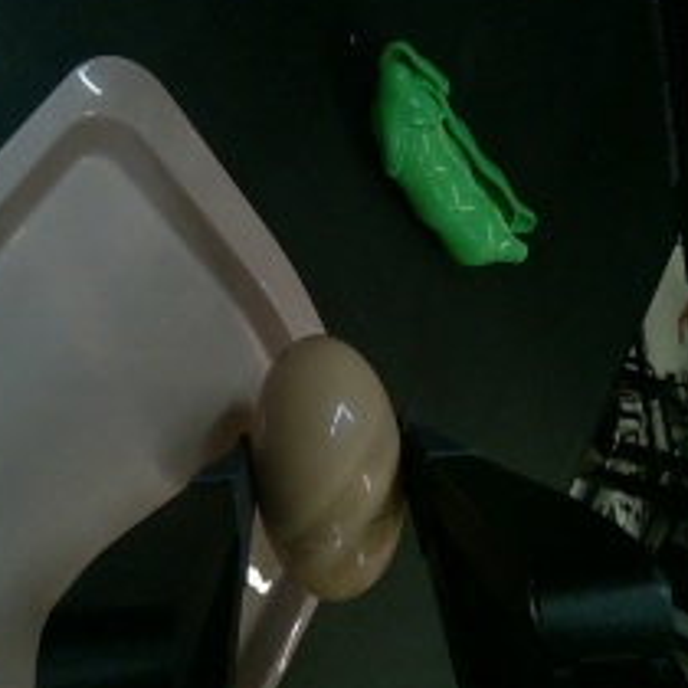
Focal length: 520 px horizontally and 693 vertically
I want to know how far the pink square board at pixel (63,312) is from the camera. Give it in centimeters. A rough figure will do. 15 centimetres
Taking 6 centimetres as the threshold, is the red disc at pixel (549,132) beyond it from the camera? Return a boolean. not in frame
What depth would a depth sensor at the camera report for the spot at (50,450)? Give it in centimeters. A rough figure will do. 15 centimetres
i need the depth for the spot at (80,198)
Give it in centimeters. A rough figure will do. 15 centimetres
